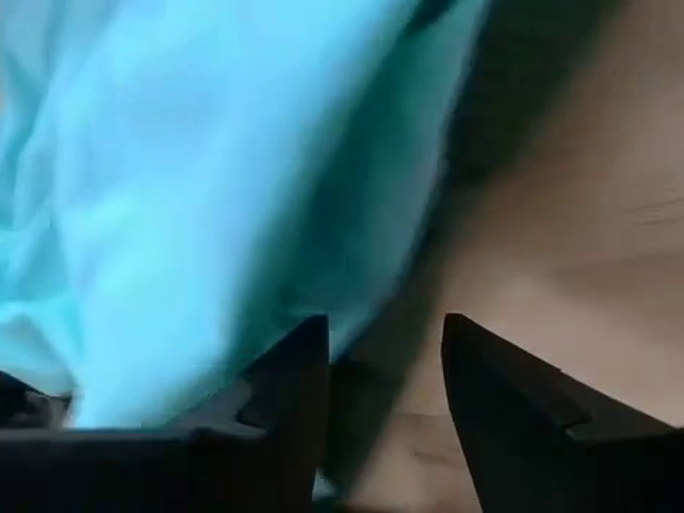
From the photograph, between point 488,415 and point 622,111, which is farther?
point 622,111

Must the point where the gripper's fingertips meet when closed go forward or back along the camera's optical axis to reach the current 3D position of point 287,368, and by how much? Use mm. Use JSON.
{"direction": "back", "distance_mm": 35}

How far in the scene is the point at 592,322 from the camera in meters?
0.12

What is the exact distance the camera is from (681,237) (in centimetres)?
10.4

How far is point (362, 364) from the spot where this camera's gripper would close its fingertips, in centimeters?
8.4

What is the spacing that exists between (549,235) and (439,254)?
0.04 m

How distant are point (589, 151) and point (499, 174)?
0.081 ft

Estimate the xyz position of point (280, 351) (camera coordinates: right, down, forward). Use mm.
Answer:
(-11, 17, 81)

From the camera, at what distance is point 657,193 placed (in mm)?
106

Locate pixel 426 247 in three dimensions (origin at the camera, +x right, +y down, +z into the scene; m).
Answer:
(0.029, -0.003, 0.156)

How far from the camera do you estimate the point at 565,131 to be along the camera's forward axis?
0.12 metres

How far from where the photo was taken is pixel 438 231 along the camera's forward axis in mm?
152

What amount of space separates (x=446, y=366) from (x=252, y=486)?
6.3 centimetres

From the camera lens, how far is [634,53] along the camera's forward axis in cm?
10.4

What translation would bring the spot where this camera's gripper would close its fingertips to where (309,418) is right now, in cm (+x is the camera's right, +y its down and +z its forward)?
(-1.7, 0.7, -3.4)

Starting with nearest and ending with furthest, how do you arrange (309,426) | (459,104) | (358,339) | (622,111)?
(309,426) < (622,111) < (459,104) < (358,339)

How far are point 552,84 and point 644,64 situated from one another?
0.02 metres

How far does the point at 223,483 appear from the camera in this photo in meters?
0.04

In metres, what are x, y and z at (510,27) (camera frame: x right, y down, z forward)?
(0.045, -0.061, 0.123)

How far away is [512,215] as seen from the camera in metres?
0.13

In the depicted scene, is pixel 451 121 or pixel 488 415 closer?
pixel 488 415

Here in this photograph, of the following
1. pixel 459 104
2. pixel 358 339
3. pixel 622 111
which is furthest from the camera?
pixel 358 339

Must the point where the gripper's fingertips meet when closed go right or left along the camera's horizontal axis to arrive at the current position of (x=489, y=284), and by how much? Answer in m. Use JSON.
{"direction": "right", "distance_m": 0.034}

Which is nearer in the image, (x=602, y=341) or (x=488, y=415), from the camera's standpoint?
(x=488, y=415)

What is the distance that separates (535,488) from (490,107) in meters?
0.10

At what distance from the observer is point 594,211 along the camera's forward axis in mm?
116
